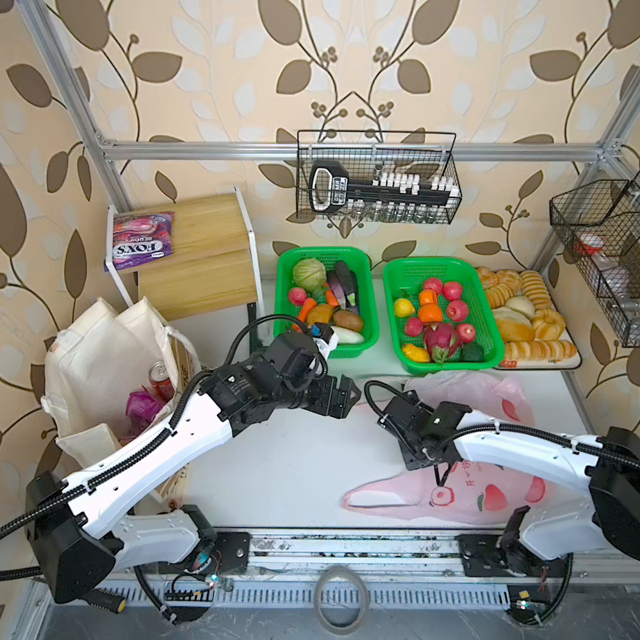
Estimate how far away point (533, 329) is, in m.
1.062
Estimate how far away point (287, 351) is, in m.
0.531
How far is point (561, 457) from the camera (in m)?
0.475
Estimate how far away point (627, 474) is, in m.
0.482
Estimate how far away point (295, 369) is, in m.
0.553
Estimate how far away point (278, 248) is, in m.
1.180
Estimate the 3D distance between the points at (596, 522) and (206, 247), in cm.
78.3
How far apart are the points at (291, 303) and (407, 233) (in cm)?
39.1
